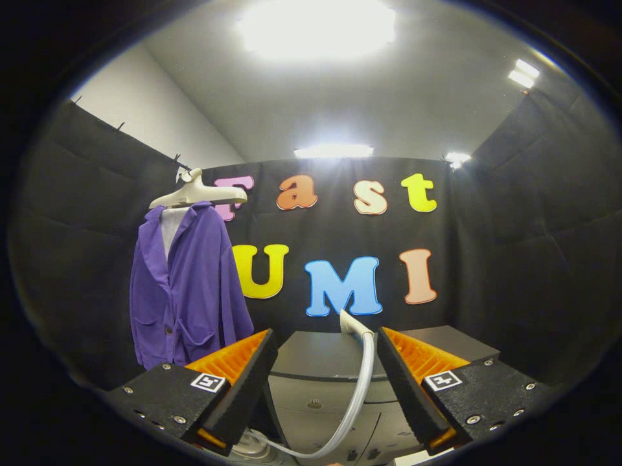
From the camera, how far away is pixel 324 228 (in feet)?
3.353

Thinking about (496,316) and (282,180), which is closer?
(496,316)

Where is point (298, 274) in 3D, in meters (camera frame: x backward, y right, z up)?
(-0.954, -0.059, -0.218)

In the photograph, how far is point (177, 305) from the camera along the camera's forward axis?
0.394 meters

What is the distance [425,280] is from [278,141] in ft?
9.467

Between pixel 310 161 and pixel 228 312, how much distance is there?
3.445ft

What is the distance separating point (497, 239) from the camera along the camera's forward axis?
0.600 m

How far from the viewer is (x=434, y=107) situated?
173.8cm

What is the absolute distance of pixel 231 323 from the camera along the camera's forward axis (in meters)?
0.423

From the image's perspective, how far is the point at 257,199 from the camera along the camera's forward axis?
1.116m

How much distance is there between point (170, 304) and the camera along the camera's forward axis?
399 mm

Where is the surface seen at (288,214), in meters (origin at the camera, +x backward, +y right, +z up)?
(-1.075, -0.114, 0.108)

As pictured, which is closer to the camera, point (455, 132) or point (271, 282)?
point (271, 282)

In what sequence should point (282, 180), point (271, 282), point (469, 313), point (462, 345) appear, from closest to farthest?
point (462, 345)
point (469, 313)
point (271, 282)
point (282, 180)

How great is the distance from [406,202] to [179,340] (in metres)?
1.094

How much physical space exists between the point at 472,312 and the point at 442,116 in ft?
8.308

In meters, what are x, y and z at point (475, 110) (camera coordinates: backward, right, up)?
(-1.518, 1.904, 1.733)

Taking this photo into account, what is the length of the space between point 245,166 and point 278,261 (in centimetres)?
68.6

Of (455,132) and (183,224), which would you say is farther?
(455,132)

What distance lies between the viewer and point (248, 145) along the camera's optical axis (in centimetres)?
294.9

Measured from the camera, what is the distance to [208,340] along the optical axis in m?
0.376

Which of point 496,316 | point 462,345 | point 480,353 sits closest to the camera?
point 480,353

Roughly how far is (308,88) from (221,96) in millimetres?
1057
